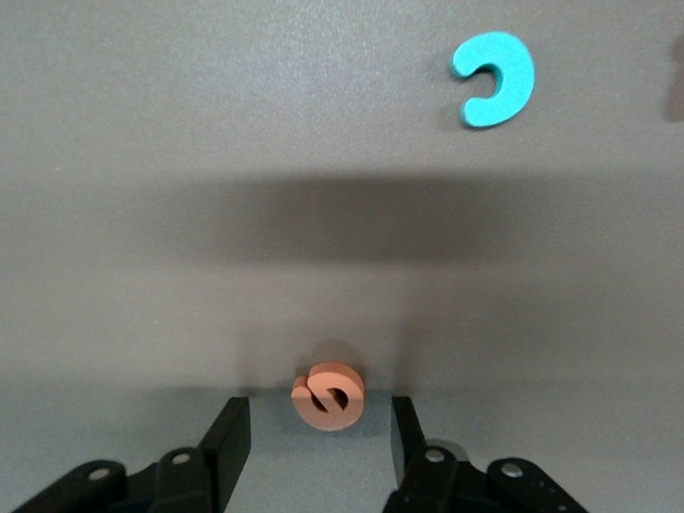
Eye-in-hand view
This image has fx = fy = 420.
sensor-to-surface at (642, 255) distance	14cm.
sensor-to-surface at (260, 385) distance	16cm.
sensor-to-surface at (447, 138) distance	13cm.
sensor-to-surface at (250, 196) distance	14cm.
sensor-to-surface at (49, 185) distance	14cm.
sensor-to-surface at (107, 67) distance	12cm.
